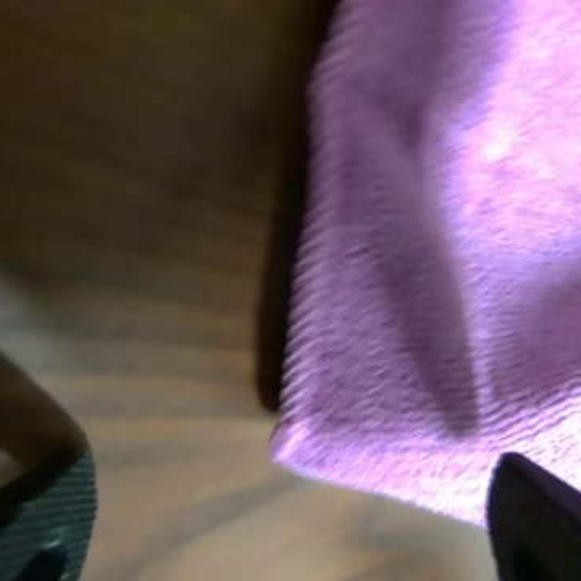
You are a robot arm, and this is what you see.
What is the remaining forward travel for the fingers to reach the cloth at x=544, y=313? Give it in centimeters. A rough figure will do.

about 5 centimeters

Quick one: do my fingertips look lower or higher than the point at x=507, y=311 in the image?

lower

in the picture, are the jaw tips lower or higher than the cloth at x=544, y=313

lower

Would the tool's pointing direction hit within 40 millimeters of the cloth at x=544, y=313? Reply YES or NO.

NO

